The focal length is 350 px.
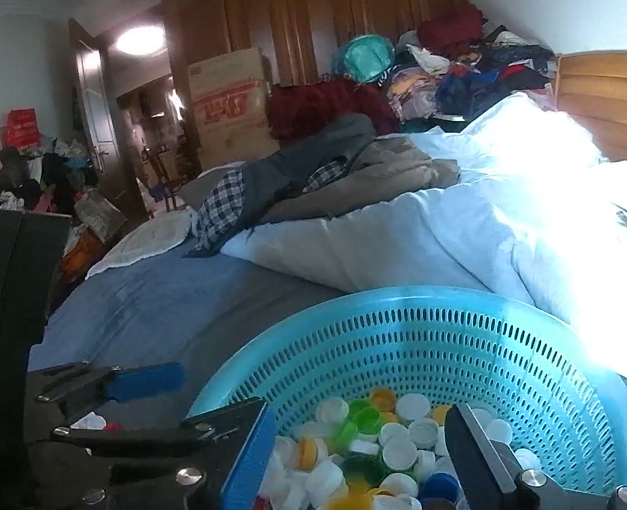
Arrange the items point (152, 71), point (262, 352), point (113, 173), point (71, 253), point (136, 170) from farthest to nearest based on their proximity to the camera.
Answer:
point (152, 71), point (136, 170), point (113, 173), point (71, 253), point (262, 352)

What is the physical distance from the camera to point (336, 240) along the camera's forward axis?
2.220 feet

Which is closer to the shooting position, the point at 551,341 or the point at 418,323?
the point at 551,341

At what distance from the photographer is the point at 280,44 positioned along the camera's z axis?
1.869m

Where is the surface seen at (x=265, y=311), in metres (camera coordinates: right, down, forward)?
(-0.082, 0.094, 0.581)

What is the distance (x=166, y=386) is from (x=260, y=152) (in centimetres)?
161.0

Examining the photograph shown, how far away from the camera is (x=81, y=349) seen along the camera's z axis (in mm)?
586

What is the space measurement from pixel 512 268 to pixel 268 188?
627 millimetres

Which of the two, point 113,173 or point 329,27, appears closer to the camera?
point 329,27

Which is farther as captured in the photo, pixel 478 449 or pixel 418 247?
pixel 418 247

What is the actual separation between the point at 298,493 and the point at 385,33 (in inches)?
90.32

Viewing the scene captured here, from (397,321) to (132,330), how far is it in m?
0.528

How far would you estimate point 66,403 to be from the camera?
12.8cm

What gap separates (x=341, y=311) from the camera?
35.8 cm

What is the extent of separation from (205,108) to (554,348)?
1865 mm

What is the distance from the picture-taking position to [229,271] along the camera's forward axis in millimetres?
776

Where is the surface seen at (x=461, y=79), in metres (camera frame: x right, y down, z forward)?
(0.621, -0.825, 1.315)

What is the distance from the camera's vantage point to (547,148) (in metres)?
0.886

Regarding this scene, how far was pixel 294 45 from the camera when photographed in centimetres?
187.4

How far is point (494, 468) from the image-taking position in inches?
2.62

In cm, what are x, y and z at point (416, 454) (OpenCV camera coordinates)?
(8.5, 16.7, 24.7)

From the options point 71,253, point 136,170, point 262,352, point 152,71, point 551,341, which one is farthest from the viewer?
point 152,71

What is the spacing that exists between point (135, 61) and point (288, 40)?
232.1 centimetres
